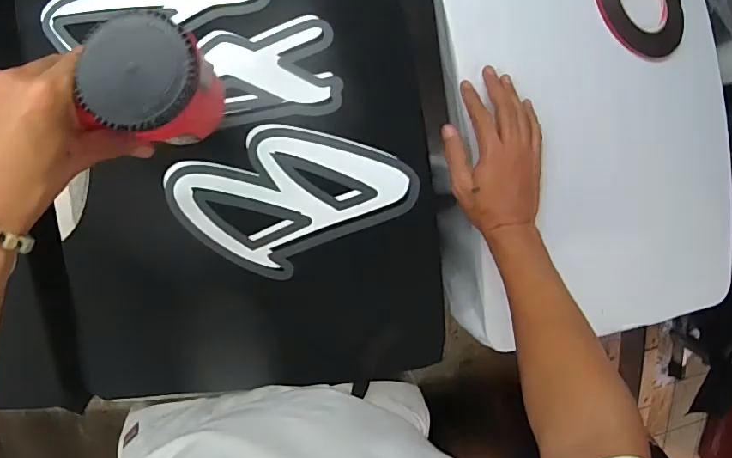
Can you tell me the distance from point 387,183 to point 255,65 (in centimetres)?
18.1

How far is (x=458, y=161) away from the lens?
1.733 feet

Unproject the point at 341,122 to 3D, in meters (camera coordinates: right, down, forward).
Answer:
(-0.023, -0.109, 0.539)

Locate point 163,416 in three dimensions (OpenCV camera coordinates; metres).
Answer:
(-0.224, 0.214, 0.541)

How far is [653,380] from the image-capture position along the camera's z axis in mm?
1535

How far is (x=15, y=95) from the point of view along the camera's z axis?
24.0cm

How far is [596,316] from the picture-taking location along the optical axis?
1.936 feet

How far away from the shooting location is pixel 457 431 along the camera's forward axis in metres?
1.039

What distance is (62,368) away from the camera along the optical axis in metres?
0.531

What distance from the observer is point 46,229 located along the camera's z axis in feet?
1.672

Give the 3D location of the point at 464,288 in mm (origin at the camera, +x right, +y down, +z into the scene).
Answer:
(121, 69, 634)

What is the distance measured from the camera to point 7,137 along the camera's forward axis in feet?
0.793

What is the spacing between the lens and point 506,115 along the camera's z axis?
0.523 m
